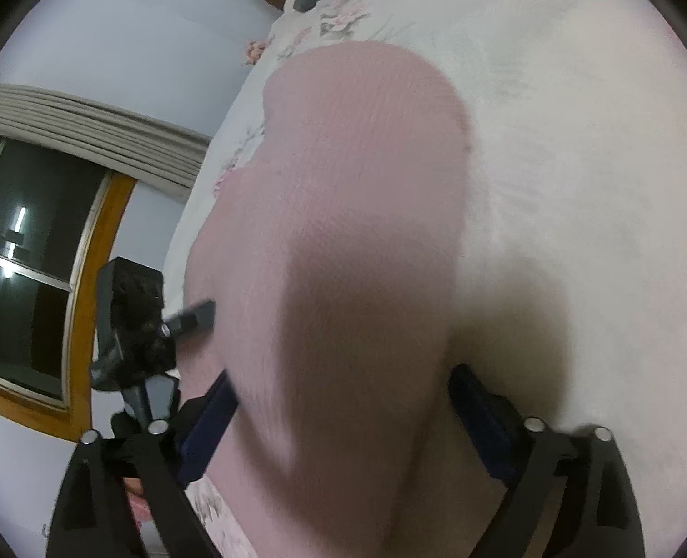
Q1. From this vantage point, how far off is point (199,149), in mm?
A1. 1163 millimeters.

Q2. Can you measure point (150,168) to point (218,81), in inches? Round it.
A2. 25 inches.

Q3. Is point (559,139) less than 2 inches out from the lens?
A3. No.

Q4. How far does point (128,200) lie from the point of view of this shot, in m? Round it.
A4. 1.03 meters.

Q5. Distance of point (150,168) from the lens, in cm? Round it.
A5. 103 centimeters.

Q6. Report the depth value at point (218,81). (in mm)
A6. 1172 millimeters.

